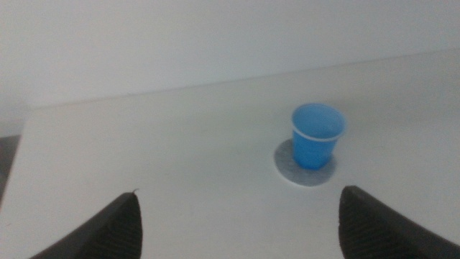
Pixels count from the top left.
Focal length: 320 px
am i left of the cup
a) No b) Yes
b
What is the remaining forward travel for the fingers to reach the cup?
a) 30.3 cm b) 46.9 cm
a
